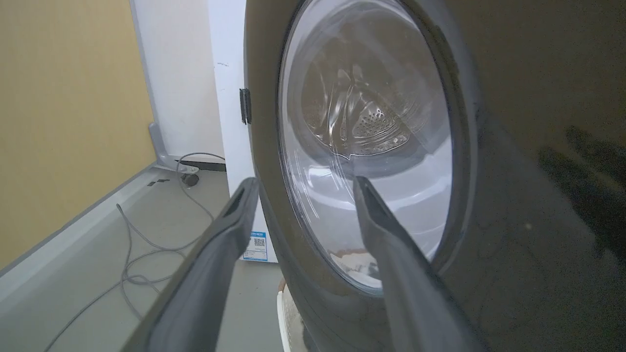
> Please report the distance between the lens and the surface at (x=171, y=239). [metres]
~0.776 m
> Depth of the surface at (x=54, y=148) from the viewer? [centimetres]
~65.3 cm
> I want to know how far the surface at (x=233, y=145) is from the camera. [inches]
~19.5 in
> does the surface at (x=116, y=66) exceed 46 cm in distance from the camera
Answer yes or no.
yes
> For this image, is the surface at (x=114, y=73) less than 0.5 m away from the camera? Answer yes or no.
no
